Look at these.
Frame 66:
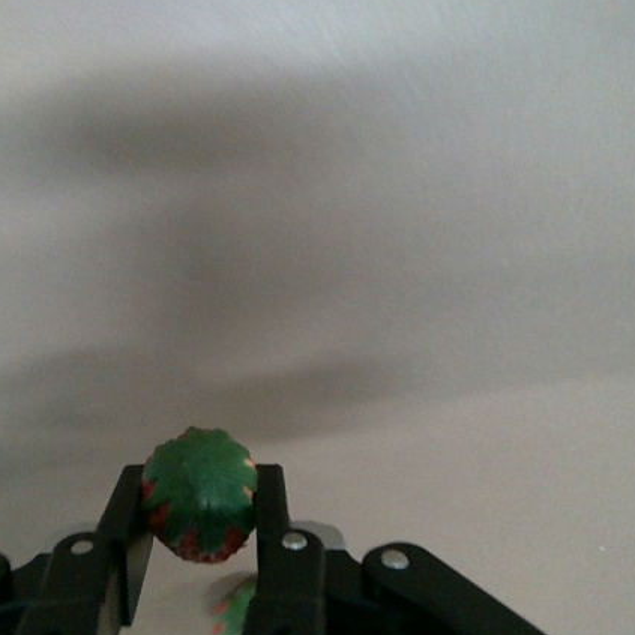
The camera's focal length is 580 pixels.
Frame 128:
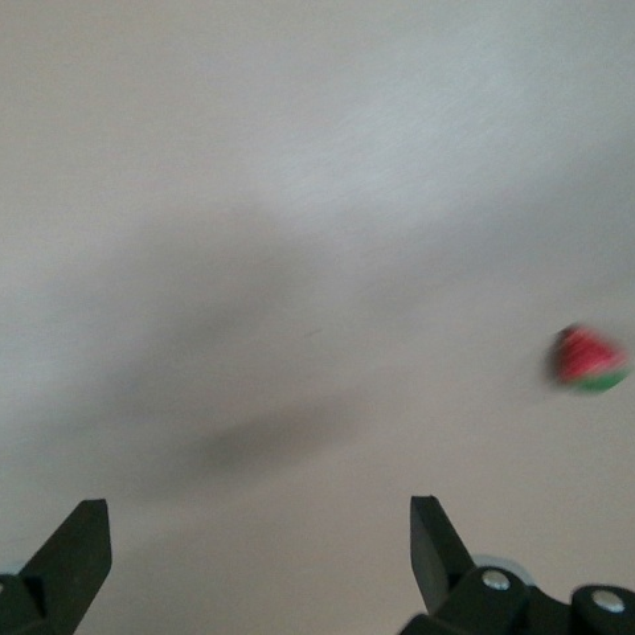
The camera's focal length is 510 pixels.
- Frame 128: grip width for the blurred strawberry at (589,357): 1.9 inches
